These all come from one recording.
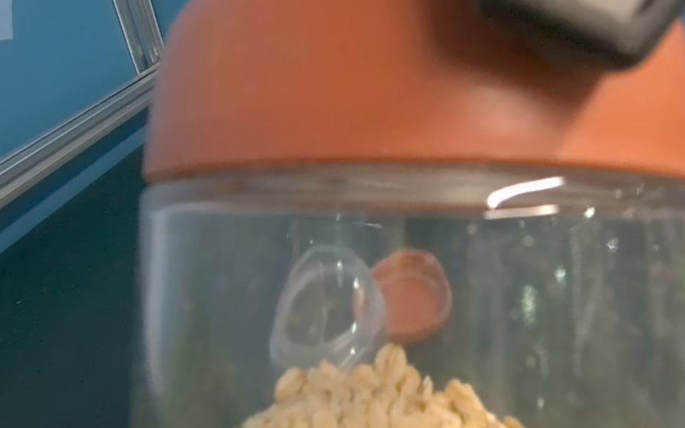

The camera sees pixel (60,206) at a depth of 59.7 centimeters.
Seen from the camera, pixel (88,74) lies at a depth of 64.7 centimeters.
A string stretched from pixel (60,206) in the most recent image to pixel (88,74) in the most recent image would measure 16.2 centimeters.
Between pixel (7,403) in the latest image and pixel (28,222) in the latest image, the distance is 22.8 centimeters.
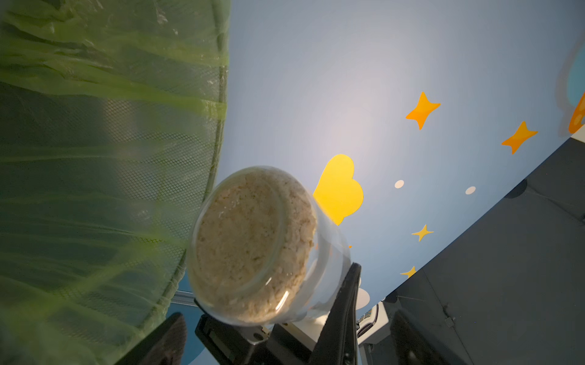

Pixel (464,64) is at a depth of 34.3 centimeters.
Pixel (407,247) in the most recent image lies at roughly 61.0 centimeters from the camera.
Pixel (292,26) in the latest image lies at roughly 31.0 centimeters from the camera.
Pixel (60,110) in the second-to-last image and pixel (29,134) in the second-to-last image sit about 4.5 centimeters from each other.
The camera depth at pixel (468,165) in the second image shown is 45.1 centimeters.
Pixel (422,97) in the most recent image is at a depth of 37.3 centimeters.
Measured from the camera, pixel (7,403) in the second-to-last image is 40.5 centimeters away.
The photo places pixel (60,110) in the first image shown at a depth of 62.3 centimeters.
